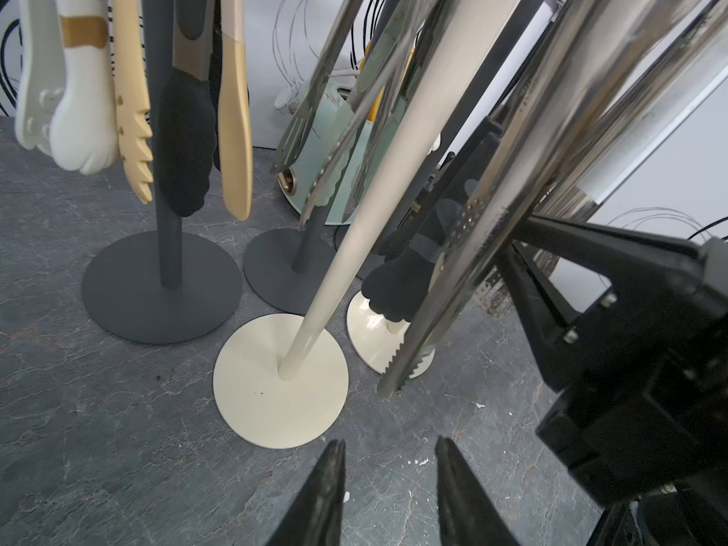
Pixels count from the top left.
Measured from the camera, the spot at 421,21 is 7 inches away.
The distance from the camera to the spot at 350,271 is 9 inches.
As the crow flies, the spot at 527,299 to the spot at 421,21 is 6 inches.
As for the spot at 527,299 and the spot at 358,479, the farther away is the spot at 358,479.
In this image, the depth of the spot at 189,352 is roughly 13 inches.
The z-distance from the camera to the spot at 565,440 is 4 inches.
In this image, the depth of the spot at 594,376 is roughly 4 inches.
